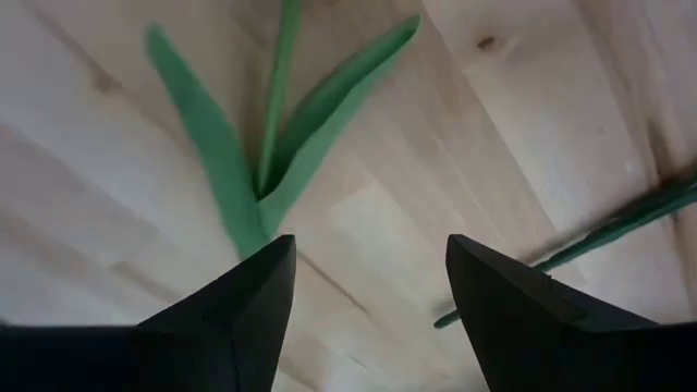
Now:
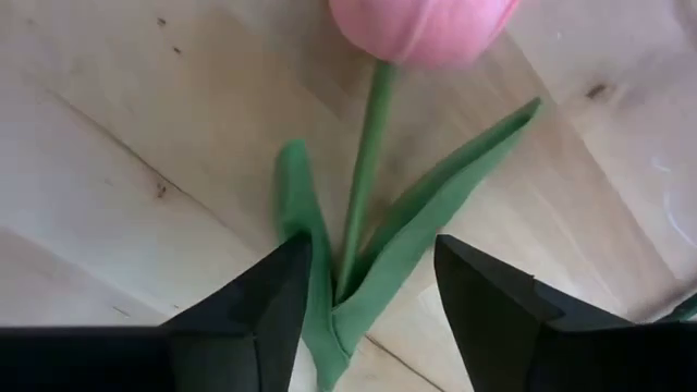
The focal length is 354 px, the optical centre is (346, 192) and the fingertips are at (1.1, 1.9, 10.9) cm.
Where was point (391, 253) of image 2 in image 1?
[304, 154]
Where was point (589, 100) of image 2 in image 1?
[480, 51]
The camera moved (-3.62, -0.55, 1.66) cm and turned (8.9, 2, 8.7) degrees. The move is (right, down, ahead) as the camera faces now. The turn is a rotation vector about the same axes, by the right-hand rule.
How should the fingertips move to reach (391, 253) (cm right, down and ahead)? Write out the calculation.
Same point in image 1: (304, 154)
Lens distortion: small
With the camera's turn undone = (304, 154) rotated by (-8.9, -2, -8.7) degrees = (290, 217)
Shift in x = 290 - 391 = -101 px
Pixels from centre = 290 - 346 = -56 px
Depth = (focal length · move right - pixels from centre · move ahead) / shift = (354 · (-3.62) - (-56) · 1.66) / (-101) = (-1281.48 - (-92.96)) / (-101) = -1188.52 / (-101) = 11.8 cm
Right of the camera = (x - centre x) · depth / focal length = (391 - 346) · 11.8 / 354 = 1.5 cm
Down from the camera = (y - centre y) · depth / focal length = (253 - 192) · 11.8 / 354 = 2.0 cm
From the fingertips = (right, down, depth) - fingertips = (1.5, 2.0, 11.8) - (1.1, 1.9, 10.9) = (0.4, 0.1, 0.9) cm
Between the fingers? maybe
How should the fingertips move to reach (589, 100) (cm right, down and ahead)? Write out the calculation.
Same point in image 1: (480, 51)
Lens distortion: small
With the camera's turn undone = (480, 51) rotated by (-8.9, -2, -8.7) degrees = (442, 96)
Shift in x = 442 - 589 = -147 px
Pixels from centre = 442 - 346 = 96 px
Depth = (focal length · move right - pixels from centre · move ahead) / shift = (354 · (-3.62) - 96 · 1.66) / (-147) = (-1281.48 - 159.36) / (-147) = -1440.84 / (-147) = 9.8 cm
Right of the camera = (x - centre x) · depth / focal length = (589 - 346) · 9.8 / 354 = 6.7 cm
Down from the camera = (y - centre y) · depth / focal length = (100 - 192) · 9.8 / 354 = -2.5 cm
From the fingertips = (right, down, depth) - fingertips = (6.7, -2.5, 9.8) - (1.1, 1.9, 10.9) = (5.6, -4.4, -1.1) cm
Between the fingers? no
